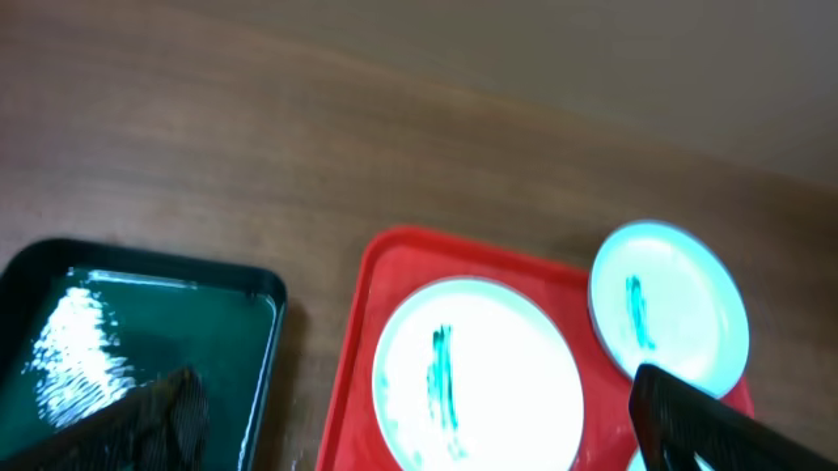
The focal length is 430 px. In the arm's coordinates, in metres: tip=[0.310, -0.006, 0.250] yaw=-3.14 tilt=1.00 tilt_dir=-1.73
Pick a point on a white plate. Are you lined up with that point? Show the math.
White plate: pixel (511, 385)
Where the gripper would land, going straight down: (328, 452)
Offset right in the picture ≈ 0.154 m
Offset up in the picture ≈ 0.059 m
Picture right, in the arm's axes = (cos(yaw), sin(yaw)) = (cos(-3.14), sin(-3.14)) = (-1.000, -0.002)
Picture up, in the arm's axes = (-sin(yaw), cos(yaw)) = (0.002, -1.000)
Move = offset right · picture right + offset up · picture up = 0.154 · (-1.000, -0.002) + 0.059 · (0.002, -1.000) = (-0.154, -0.059) m
Goal = tip + move = (0.310, -0.006) + (-0.154, -0.059) = (0.156, -0.065) m
Length of the move = √((-0.154)² + (-0.059)²) = 0.165 m
Lined up (within 0.02 m)? 0.165 ≥ 0.02, so no
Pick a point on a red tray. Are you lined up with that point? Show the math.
Red tray: pixel (414, 255)
Where the gripper would land, going straight down: (328, 452)
Offset right in the picture ≈ 0.064 m
Offset up in the picture ≈ 0.177 m
Picture right, in the arm's axes = (cos(yaw), sin(yaw)) = (cos(-3.14), sin(-3.14)) = (-1.000, -0.002)
Picture up, in the arm's axes = (-sin(yaw), cos(yaw)) = (0.002, -1.000)
Move = offset right · picture right + offset up · picture up = 0.064 · (-1.000, -0.002) + 0.177 · (0.002, -1.000) = (-0.064, -0.177) m
Goal = tip + move = (0.310, -0.006) + (-0.064, -0.177) = (0.246, -0.183) m
Length of the move = √((-0.064)² + (-0.177)²) = 0.188 m
Lined up (within 0.02 m)? 0.188 ≥ 0.02, so no
